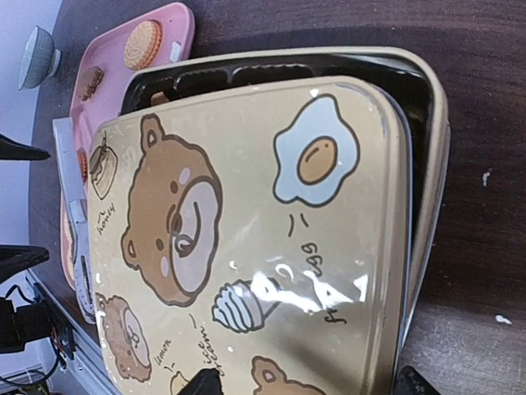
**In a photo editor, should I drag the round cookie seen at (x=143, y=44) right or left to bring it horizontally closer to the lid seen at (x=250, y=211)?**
right

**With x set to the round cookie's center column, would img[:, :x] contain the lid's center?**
no

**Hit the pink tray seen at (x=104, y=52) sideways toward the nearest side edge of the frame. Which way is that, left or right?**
left

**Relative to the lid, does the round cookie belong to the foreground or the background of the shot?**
the background

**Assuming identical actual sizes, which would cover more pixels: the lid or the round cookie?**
the lid

